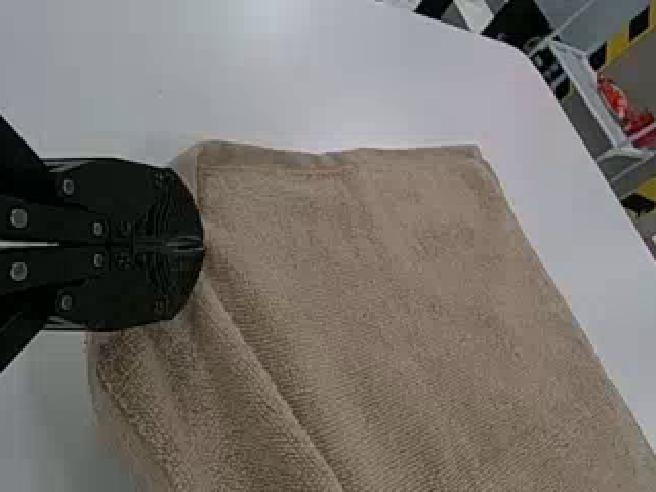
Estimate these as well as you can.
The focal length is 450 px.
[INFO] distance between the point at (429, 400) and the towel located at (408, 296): 5.7 cm
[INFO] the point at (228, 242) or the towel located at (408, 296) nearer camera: The point at (228, 242)
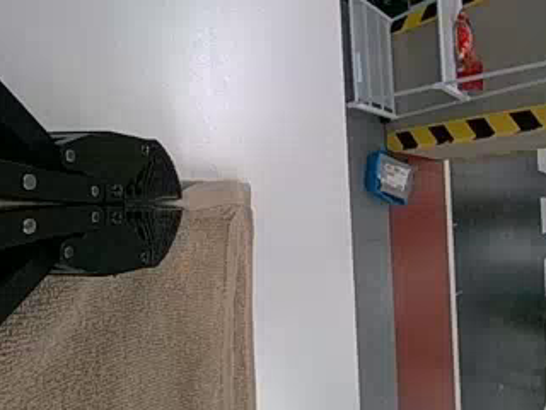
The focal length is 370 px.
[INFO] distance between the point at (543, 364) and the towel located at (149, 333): 625.6 cm
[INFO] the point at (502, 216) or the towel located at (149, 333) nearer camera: The towel located at (149, 333)
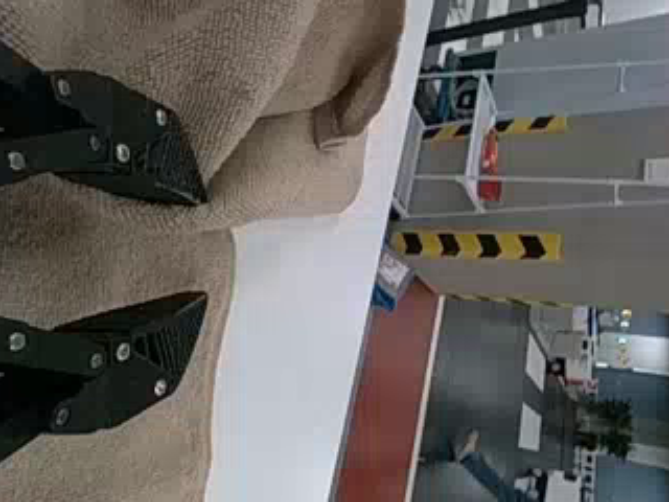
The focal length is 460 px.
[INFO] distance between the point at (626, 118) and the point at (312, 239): 212.4 cm
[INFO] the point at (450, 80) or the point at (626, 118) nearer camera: The point at (626, 118)
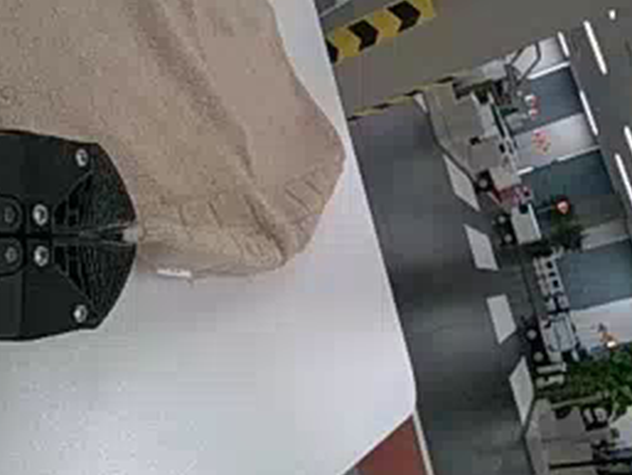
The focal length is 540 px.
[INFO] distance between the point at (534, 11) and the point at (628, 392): 710.3 cm
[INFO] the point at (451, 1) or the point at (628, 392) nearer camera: The point at (451, 1)
